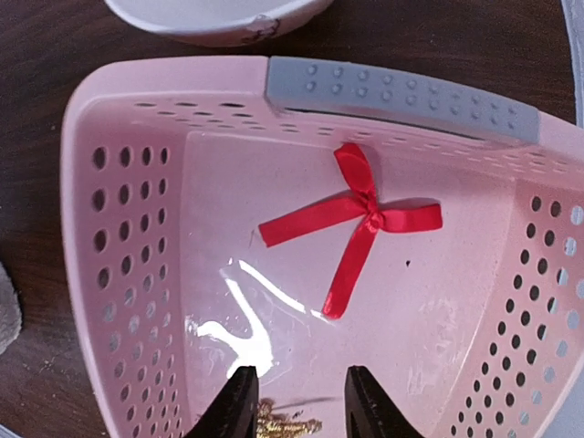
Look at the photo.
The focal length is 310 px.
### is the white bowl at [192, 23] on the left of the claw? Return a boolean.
True

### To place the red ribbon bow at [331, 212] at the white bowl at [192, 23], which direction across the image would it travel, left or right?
Left.

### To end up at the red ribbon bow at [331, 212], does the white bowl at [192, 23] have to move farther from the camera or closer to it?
Farther.

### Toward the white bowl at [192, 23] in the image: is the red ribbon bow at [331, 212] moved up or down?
Up.

